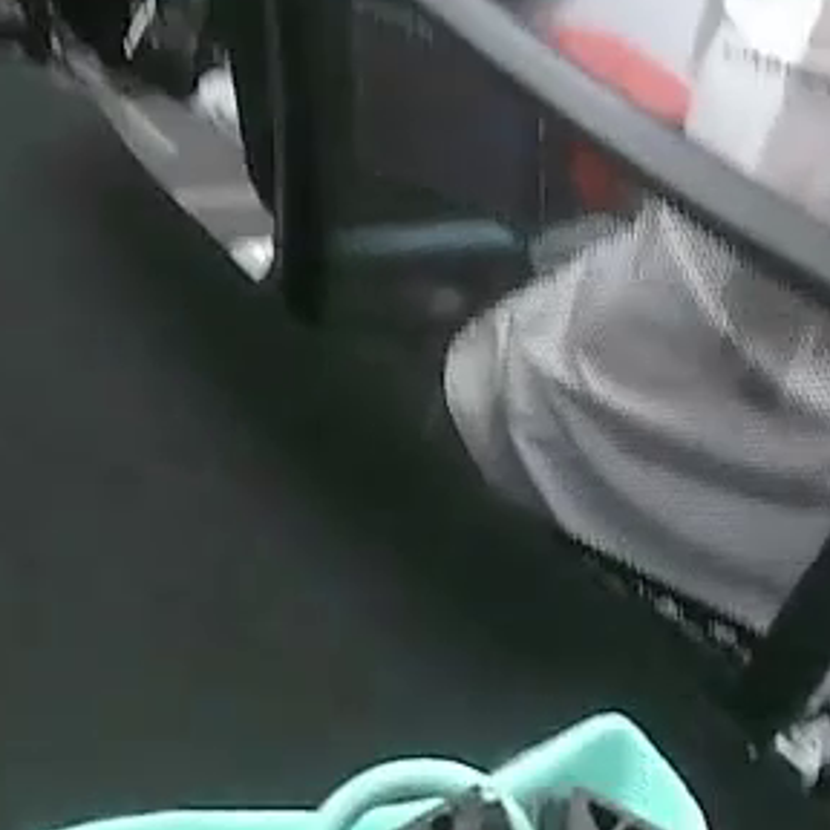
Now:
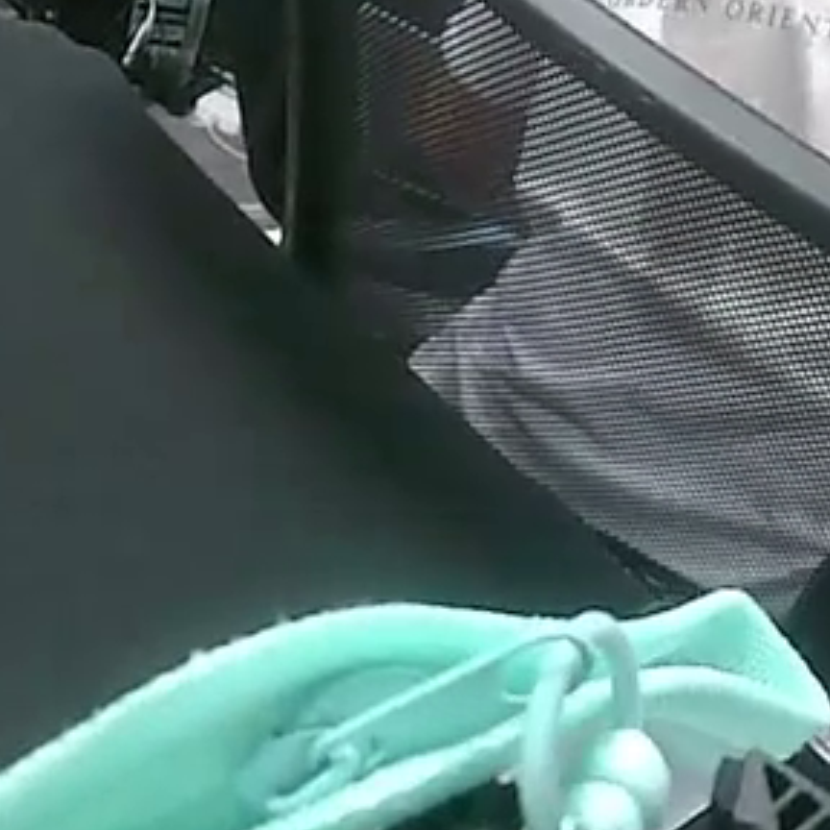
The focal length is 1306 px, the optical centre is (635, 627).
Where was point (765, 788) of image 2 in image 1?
moved
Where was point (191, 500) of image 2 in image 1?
[180, 564]
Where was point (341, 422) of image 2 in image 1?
[326, 470]
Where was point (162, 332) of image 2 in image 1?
[150, 390]
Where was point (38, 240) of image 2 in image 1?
[28, 302]
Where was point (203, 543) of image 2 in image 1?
[191, 608]
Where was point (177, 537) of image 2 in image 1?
[166, 604]
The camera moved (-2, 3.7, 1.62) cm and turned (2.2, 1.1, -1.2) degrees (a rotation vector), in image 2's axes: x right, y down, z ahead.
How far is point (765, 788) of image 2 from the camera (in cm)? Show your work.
In image 1: it moved, so can't triangulate
Estimated depth: about 13.0 cm
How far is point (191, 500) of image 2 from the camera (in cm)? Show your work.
In image 1: (180, 564)
Lens distortion: small
Without the rotation = (180, 564) rotated by (-2.2, -1.1, 1.2) degrees = (153, 604)
Shift in y = 604 - 500 = 104 px
Pixels from centre = 604 - 627 = -23 px
Depth = (focal length * move down - pixels from centre * move ahead) / shift = (1306 * 3.7 - (-23) * 1.62) / 104 = (4832.2 - (-37.26)) / 104 = 4869.46 / 104 = 46.8 cm
